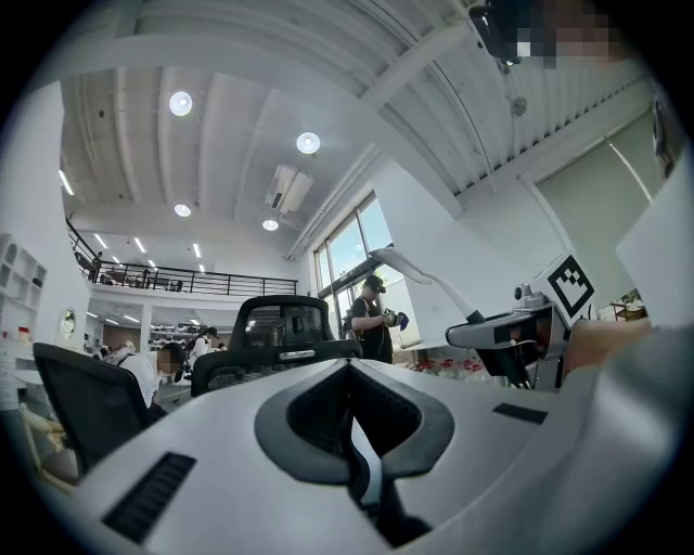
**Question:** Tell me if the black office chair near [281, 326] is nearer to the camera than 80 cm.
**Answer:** yes

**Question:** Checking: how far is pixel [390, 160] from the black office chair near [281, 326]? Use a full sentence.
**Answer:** A straight line from pixel [390, 160] to the black office chair near [281, 326] would be 4057 mm long.

